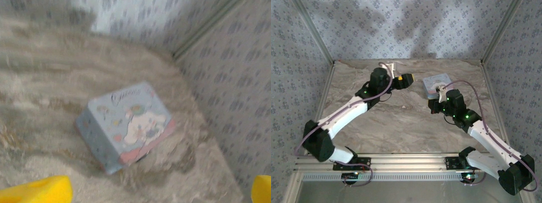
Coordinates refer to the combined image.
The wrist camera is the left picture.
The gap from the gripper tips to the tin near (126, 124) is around 272 mm.
